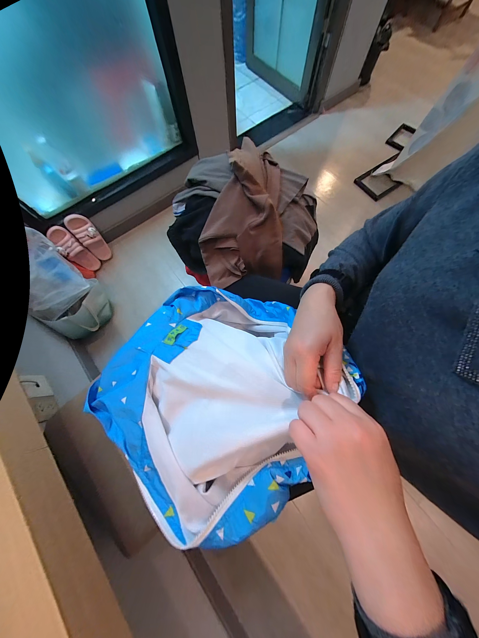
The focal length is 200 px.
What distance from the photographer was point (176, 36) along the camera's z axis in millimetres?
644

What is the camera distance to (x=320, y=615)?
0.71 m

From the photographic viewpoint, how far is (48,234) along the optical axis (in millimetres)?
900

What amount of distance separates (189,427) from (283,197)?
2.021 feet

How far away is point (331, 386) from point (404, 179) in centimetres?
140.2

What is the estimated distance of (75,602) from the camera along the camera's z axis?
0.28 metres

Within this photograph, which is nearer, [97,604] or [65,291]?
[97,604]

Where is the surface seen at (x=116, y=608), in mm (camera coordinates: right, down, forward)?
(-198, 464, 325)

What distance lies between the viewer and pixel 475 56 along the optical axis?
2.449 ft

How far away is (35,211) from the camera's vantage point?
32.86 inches

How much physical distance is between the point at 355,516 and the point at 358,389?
10.9 centimetres

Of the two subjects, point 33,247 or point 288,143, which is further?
point 288,143

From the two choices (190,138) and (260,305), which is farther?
(190,138)

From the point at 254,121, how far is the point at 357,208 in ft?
2.88

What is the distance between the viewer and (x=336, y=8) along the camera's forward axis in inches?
36.68

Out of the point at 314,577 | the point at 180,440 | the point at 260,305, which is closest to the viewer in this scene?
the point at 180,440

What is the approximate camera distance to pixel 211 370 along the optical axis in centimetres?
30.5

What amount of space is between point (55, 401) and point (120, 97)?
3.910 feet

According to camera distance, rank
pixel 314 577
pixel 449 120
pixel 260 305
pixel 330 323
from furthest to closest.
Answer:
pixel 449 120
pixel 314 577
pixel 260 305
pixel 330 323

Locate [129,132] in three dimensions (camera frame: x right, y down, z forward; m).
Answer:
(-0.509, -0.867, 0.942)

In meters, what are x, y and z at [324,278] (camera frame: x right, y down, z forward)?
(0.116, -0.056, 0.277)

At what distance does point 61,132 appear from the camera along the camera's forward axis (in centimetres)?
87.2

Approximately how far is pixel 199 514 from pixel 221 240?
554 mm
